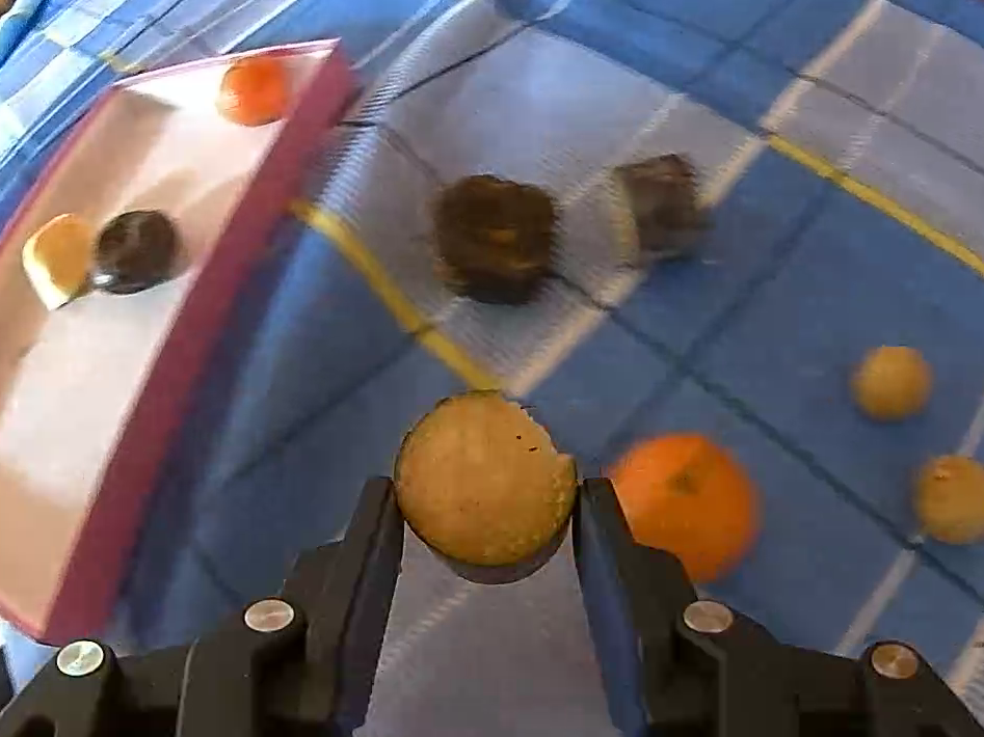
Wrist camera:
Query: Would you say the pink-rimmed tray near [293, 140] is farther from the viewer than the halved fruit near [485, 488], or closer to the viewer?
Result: Farther
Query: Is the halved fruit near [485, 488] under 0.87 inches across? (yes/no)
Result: No
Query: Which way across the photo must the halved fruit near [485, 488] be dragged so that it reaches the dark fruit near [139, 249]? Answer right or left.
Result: Left
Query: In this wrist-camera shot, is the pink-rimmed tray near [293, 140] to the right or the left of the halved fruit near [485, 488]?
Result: Left
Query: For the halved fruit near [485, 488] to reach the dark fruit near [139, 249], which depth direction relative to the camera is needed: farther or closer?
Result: Farther
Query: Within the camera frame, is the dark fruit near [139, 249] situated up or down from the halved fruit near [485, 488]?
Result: Up
